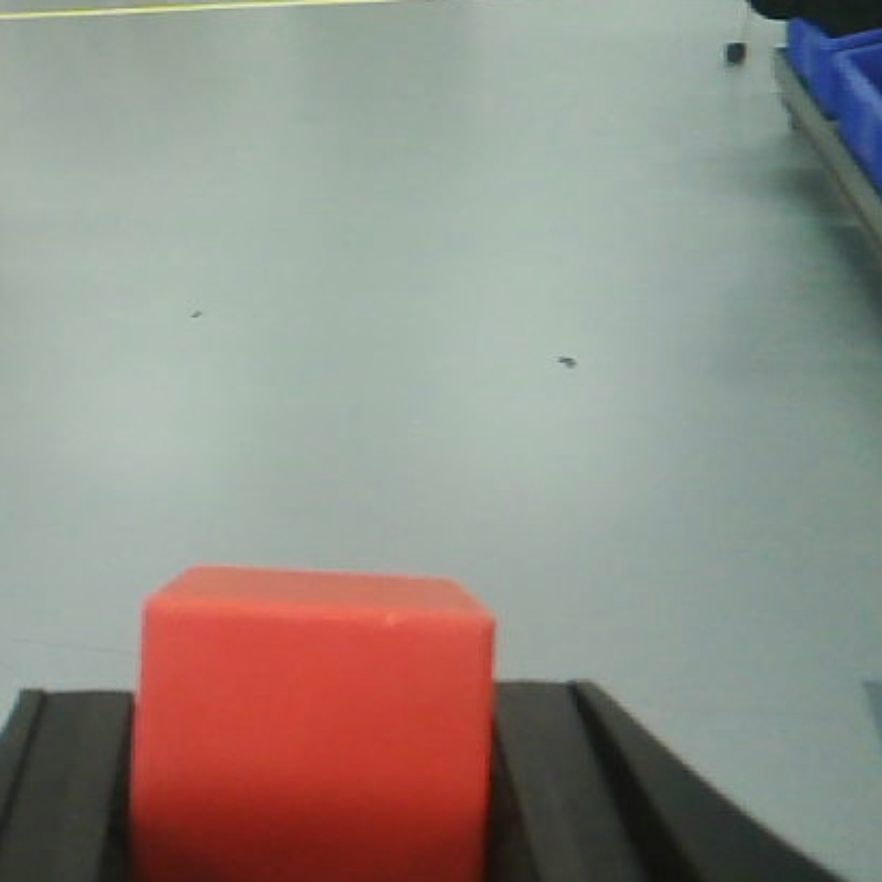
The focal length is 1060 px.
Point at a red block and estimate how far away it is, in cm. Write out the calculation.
Pixel: (312, 722)
Edges: (135, 756), (488, 776)
Size in the image = sqrt((488 - 135)^2 + (776 - 756)^2) = 354 px
True size: about 3.4 cm
Distance from the camera = focal length * true size / size in the image = 1060 * 3.4 / 354 = 10.2 cm
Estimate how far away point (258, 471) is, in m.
1.695
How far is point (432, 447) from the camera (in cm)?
169.2
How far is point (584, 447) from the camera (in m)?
1.648
